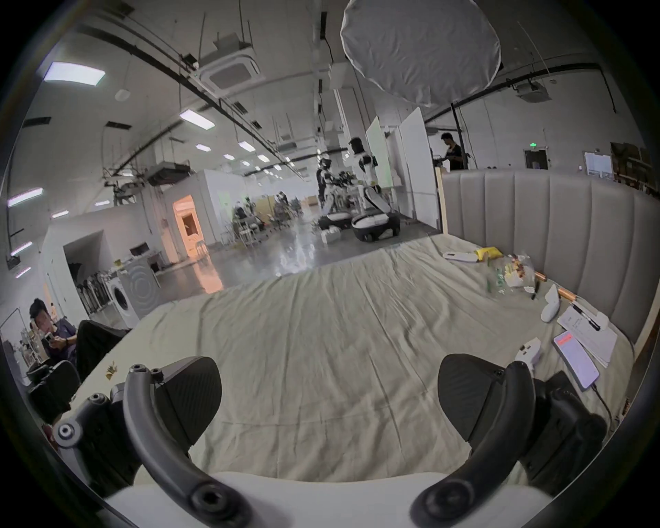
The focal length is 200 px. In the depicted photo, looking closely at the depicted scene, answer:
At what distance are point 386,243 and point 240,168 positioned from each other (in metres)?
6.907

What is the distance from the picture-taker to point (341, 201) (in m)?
4.186

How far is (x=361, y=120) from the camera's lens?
482.6 centimetres

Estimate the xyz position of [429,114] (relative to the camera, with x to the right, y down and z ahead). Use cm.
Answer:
(440.4, -665.7, 626.5)

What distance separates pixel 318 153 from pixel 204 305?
7506 millimetres

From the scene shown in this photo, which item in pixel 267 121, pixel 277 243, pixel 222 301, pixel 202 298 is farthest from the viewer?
pixel 267 121

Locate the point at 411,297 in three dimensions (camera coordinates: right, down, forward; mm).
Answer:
(253, 102, 565)

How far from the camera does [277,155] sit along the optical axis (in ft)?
21.895

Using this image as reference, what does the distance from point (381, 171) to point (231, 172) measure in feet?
20.224

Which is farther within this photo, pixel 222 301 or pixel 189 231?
pixel 189 231

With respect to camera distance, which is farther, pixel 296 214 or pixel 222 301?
pixel 296 214

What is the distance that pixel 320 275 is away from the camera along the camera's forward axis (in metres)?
0.891

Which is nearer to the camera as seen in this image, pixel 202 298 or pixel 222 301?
pixel 222 301

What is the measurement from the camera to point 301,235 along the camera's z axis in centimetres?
459.7

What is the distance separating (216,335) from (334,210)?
3855 millimetres

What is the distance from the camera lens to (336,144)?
655.3cm

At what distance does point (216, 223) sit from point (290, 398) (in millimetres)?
7312

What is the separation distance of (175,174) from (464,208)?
786.7 cm

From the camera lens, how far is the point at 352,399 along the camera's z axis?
31.1 cm

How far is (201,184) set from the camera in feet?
18.654

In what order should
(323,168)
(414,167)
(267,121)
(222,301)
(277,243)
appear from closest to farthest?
1. (222,301)
2. (414,167)
3. (323,168)
4. (277,243)
5. (267,121)

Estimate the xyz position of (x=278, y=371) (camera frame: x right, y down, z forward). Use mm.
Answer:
(-123, 254, 410)

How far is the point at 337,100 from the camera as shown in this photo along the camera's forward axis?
4.708 m
